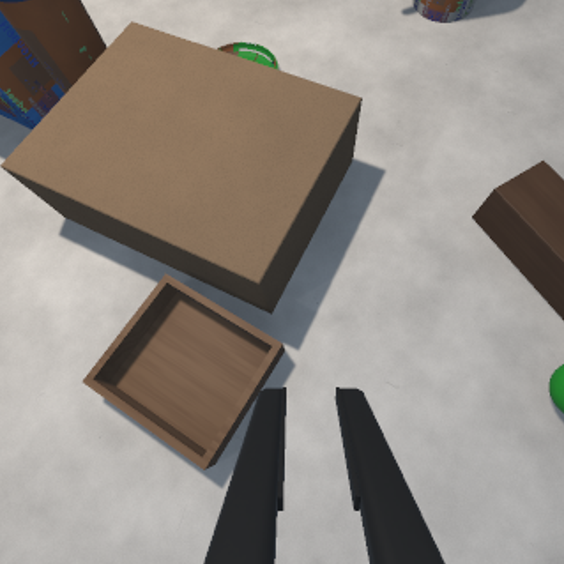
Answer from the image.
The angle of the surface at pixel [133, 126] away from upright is 90 deg.
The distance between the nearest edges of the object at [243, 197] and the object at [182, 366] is 1.1 cm.
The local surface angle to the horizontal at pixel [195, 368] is 0 deg.
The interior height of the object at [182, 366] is 2.1 cm.
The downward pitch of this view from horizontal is 69 deg.
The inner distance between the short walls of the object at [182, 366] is 9.1 cm.
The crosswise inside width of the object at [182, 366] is 7.9 cm.
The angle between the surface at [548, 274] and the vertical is 0 deg.
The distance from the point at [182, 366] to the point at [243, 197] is 12.9 cm.
